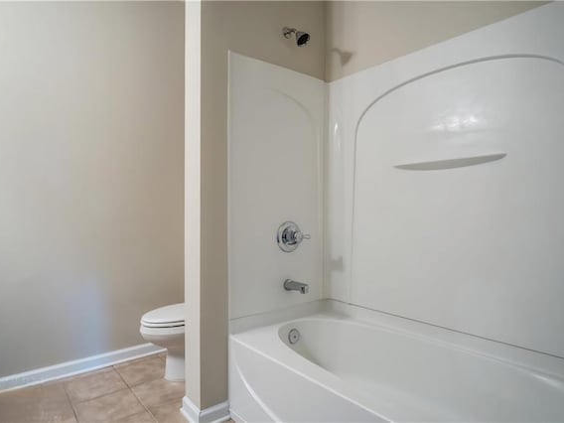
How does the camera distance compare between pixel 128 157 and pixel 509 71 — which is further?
pixel 128 157

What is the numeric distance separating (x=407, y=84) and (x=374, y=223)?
29.2 inches

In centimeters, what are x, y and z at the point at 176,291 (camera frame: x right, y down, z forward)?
(-81, 61, 269)

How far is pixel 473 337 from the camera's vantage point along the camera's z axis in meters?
1.56

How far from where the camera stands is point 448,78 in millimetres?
1652

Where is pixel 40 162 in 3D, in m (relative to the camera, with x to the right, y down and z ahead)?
(-1.46, -0.30, 2.11)

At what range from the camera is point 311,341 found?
1.93 metres

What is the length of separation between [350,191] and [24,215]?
1926 mm

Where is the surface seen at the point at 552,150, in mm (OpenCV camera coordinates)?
(1029, -233, 1348)

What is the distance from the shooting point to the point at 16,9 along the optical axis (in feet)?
6.61

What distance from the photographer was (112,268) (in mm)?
2398

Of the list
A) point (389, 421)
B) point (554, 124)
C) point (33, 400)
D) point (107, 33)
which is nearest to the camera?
point (389, 421)

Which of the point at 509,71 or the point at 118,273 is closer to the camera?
the point at 509,71

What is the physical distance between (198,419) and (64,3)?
2509 mm

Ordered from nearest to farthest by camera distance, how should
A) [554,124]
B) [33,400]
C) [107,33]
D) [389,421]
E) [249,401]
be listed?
[389,421] < [554,124] < [249,401] < [33,400] < [107,33]

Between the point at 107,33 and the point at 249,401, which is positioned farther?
the point at 107,33

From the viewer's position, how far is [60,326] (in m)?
2.20

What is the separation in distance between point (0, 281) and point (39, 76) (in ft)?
4.02

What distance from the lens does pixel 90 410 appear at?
5.92ft

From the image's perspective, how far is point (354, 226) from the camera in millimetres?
2041

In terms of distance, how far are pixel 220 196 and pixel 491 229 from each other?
123 centimetres

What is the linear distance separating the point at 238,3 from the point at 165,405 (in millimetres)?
2135

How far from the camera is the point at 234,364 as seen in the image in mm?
1714
